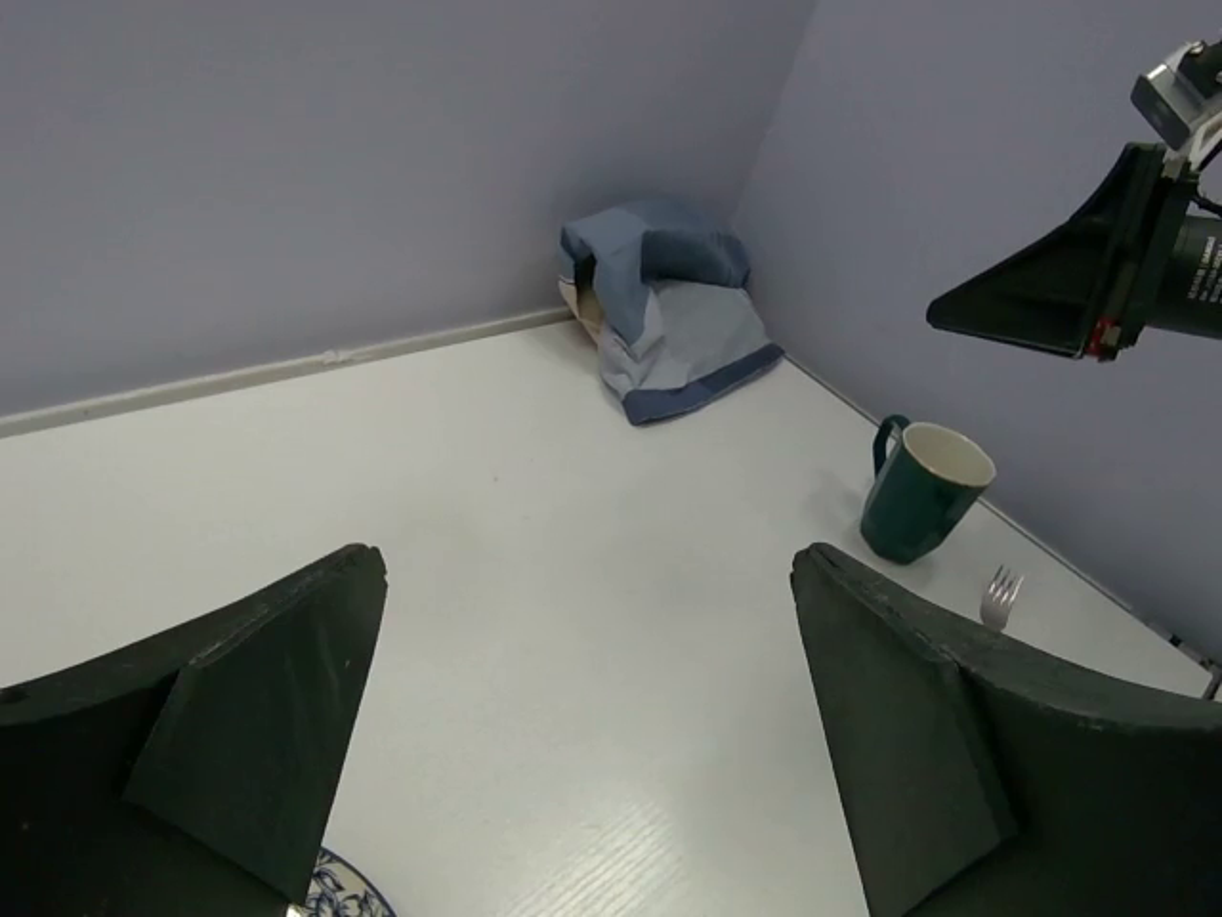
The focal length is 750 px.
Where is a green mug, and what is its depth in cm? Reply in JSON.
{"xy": [936, 472], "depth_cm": 60.7}
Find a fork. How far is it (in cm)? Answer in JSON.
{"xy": [999, 597], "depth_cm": 67.0}
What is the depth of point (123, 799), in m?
0.071
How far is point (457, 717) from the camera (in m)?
0.459
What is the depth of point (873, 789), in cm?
10.3
